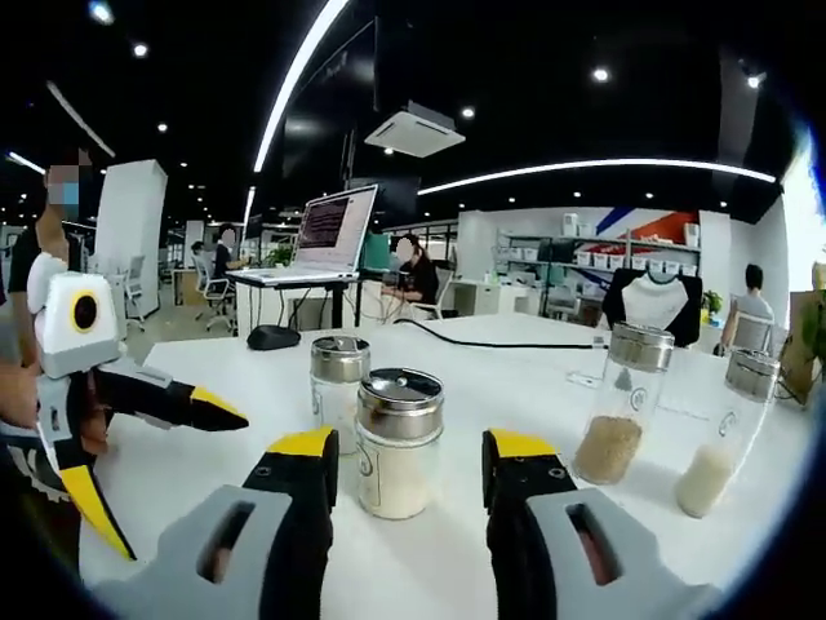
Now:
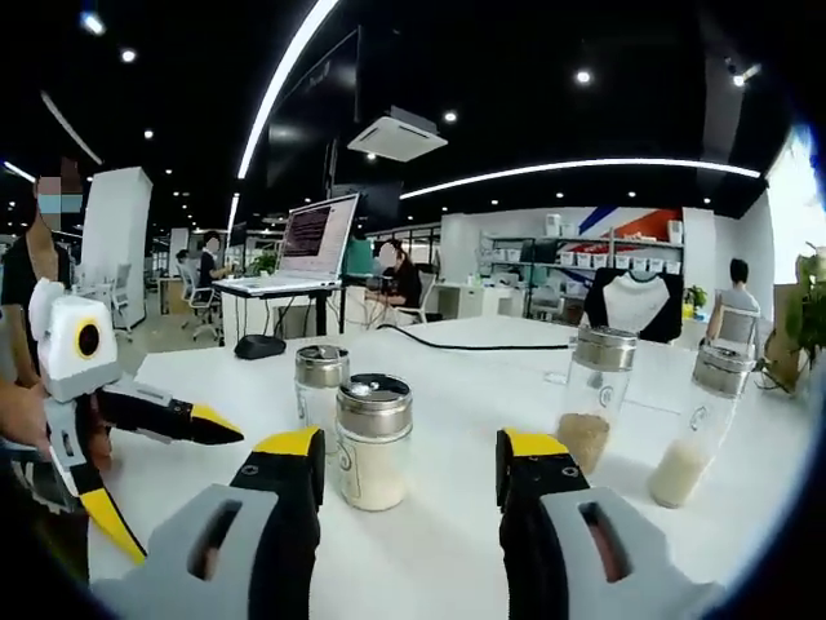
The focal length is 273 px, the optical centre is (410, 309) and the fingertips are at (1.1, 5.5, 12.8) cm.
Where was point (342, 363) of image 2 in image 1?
[362, 356]
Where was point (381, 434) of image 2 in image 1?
[408, 437]
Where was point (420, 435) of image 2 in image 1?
[447, 437]
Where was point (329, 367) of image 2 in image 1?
[348, 360]
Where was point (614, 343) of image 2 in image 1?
[652, 341]
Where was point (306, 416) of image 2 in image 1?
[321, 413]
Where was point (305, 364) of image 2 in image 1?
[321, 356]
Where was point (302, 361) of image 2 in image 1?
[318, 352]
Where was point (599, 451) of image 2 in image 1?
[630, 456]
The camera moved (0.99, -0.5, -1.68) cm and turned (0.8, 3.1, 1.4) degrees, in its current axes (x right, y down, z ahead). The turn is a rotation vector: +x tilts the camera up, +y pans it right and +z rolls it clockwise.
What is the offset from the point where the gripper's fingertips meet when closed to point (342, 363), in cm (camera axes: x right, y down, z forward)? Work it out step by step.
Same point in image 1: (362, 356)
Lens distortion: small
Without the rotation = (362, 356) rotated by (-0.8, -3.1, -1.4) degrees = (348, 362)
Parallax in x = 348 − 342 = 6 px, too small to triangulate
Depth ≈ 20.1 cm
Right of the camera ≈ -5.2 cm
Down from the camera ≈ 4.1 cm
From the fingertips = (right, down, depth) − fingertips = (-5.2, 4.1, 20.1) − (1.1, 5.5, 12.8) = (-6.3, -1.4, 7.3) cm
Between the fingers? no
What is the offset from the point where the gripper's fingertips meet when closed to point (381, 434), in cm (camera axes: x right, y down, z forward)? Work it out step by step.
Same point in image 1: (408, 437)
Lens distortion: too large to triangulate
Depth ≈ 13.3 cm
Right of the camera ≈ -1.5 cm
Down from the camera ≈ 6.6 cm
From the fingertips = (right, down, depth) − fingertips = (-1.5, 6.6, 13.3) − (1.1, 5.5, 12.8) = (-2.6, 1.1, 0.5) cm
Between the fingers? maybe
